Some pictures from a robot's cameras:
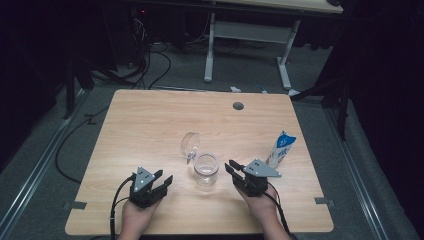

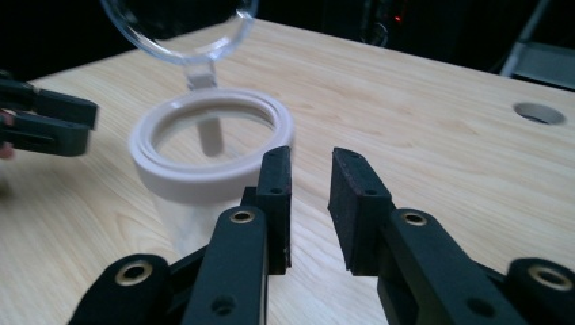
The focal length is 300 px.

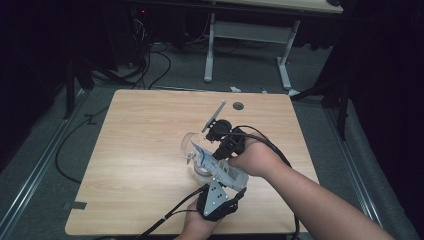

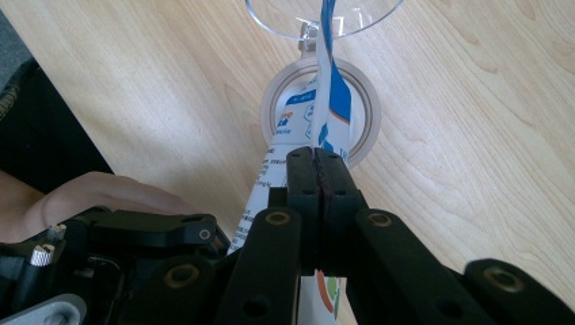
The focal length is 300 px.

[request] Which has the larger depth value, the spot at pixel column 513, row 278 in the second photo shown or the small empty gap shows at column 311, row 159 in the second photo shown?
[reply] small empty gap shows at column 311, row 159 in the second photo shown
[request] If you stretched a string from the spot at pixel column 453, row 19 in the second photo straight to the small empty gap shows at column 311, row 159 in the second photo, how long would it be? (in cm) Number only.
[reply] 142
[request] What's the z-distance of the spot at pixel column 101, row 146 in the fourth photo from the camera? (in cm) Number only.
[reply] 29
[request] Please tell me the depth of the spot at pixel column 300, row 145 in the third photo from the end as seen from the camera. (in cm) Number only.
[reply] 29
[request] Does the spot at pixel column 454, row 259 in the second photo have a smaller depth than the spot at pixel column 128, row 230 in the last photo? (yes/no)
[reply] Yes.
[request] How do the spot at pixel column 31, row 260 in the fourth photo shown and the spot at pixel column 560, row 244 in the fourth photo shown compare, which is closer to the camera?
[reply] spot at pixel column 31, row 260 in the fourth photo shown
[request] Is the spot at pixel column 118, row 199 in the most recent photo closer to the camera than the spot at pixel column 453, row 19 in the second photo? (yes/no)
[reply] Yes.
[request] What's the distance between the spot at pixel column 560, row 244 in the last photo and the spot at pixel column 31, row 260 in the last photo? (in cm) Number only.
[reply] 40
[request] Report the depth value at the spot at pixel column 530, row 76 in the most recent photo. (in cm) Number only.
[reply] 28
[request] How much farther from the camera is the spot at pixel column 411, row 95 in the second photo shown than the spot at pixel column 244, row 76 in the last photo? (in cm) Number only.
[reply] 8
